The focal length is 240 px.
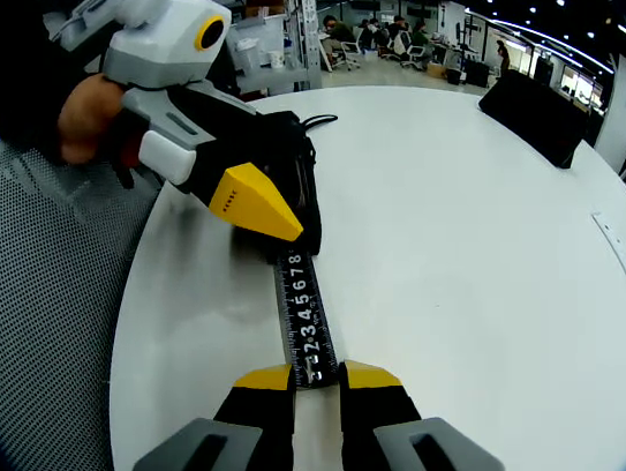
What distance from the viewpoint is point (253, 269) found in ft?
0.559

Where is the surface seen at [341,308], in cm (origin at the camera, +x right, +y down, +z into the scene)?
(1.8, 4.5, 14.5)

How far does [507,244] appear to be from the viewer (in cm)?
16.3

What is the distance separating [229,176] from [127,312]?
0.487 feet

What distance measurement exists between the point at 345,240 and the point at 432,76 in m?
4.692

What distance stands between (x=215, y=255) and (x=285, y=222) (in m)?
0.086

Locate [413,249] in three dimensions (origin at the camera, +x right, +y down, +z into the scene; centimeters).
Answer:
(7.4, 1.0, 16.9)

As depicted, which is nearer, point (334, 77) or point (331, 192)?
point (331, 192)

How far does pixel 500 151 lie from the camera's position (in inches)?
10.52

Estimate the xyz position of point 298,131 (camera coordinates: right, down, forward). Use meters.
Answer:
(-0.009, -0.061, 0.134)

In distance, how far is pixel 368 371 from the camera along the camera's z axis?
9.2 centimetres

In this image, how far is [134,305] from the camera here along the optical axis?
15.5 centimetres

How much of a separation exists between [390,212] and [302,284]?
0.102 metres

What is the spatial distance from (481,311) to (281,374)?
0.439 feet

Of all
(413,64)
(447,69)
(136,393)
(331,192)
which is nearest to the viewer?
(136,393)

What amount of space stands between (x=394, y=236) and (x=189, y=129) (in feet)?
0.517

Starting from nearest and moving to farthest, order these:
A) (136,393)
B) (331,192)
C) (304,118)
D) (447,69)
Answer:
(136,393)
(331,192)
(304,118)
(447,69)

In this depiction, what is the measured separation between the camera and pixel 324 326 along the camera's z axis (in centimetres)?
12.1

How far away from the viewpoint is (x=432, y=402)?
0.100 meters

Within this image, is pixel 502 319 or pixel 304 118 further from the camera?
pixel 304 118

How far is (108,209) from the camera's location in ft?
0.616

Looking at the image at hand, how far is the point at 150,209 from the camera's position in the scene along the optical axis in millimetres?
246

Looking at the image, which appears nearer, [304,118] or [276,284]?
[276,284]
